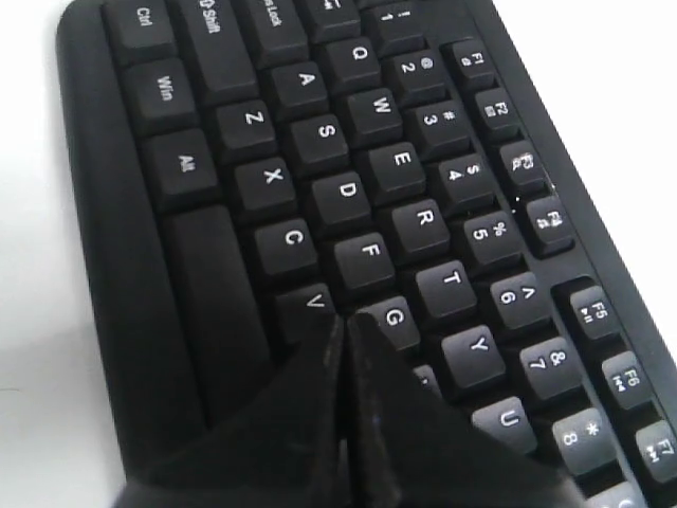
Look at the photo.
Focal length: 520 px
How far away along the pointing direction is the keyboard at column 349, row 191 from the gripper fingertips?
Still 4.1cm.
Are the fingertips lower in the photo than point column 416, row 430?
No.
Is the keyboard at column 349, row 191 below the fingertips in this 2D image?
No.
